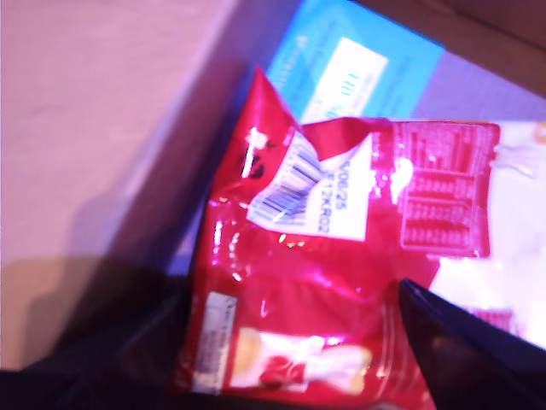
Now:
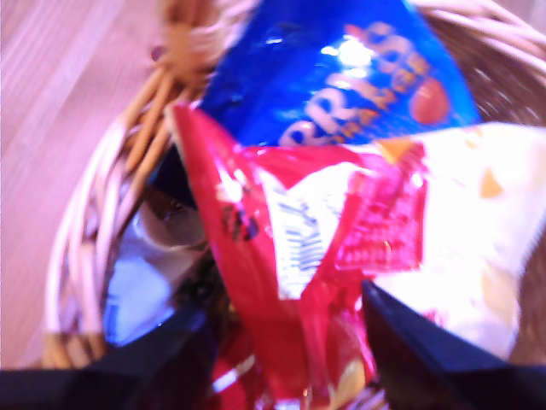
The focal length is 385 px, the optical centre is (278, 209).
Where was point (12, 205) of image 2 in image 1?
out of view
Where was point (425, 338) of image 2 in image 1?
on the gripper
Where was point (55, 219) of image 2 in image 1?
out of view
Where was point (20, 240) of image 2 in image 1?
out of view
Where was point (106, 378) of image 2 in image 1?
on the gripper
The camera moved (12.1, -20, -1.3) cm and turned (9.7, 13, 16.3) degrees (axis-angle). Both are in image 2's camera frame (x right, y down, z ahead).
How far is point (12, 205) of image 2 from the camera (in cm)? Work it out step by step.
Match in image 1: out of view, so can't triangulate
Depth by eye ≈ 22.4 cm
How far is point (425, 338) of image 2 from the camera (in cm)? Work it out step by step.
Match in image 1: it moves with the camera, so can't triangulate
Depth by eye ≈ 9.1 cm
